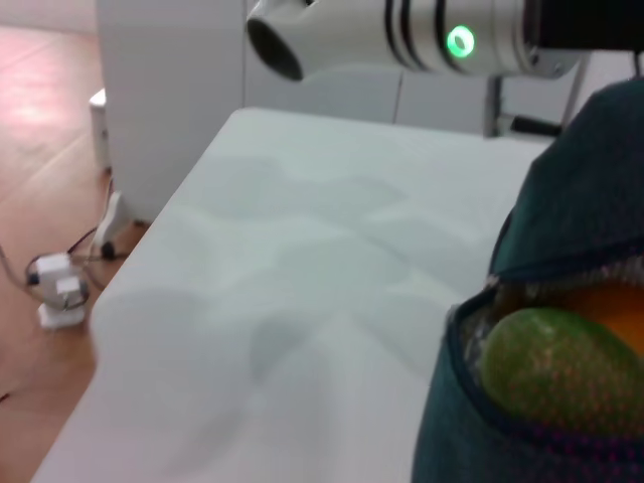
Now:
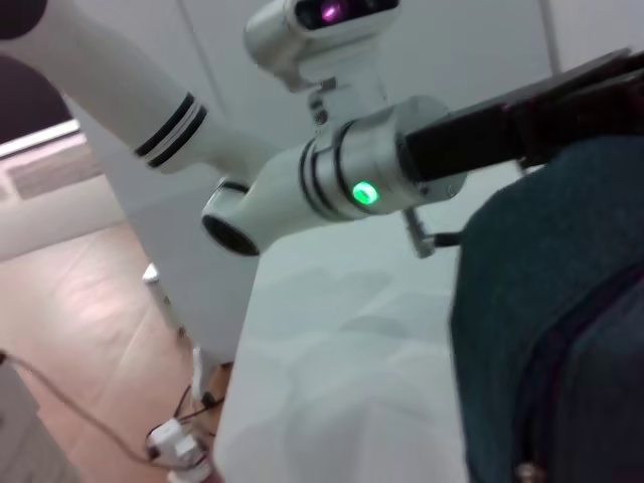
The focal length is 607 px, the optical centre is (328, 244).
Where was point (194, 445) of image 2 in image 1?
[77, 288]
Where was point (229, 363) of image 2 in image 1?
[145, 223]
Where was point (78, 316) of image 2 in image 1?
[8, 111]
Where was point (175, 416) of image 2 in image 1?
[69, 252]
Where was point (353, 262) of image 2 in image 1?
[317, 174]
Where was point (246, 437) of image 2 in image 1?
[133, 302]
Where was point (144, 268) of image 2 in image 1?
[94, 91]
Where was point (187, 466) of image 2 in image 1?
[62, 305]
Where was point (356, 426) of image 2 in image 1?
[256, 338]
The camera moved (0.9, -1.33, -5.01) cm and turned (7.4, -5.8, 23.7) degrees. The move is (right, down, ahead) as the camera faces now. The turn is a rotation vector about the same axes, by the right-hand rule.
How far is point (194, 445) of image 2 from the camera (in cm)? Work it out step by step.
Same point in image 1: (77, 288)
Lens distortion: small
Without the rotation = (77, 288) rotated by (-7.4, 5.8, -23.7) degrees = (193, 448)
Shift in y = 448 - 445 = 3 px, too small to triangulate
Estimated depth ≈ 137.8 cm
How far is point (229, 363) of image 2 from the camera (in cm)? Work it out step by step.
Same point in image 1: (145, 223)
Lens distortion: small
Without the rotation = (145, 223) rotated by (-7.4, 5.8, -23.7) degrees = (230, 361)
Shift in y = 361 - 363 = -2 px, too small to triangulate
Estimated depth ≈ 177.1 cm
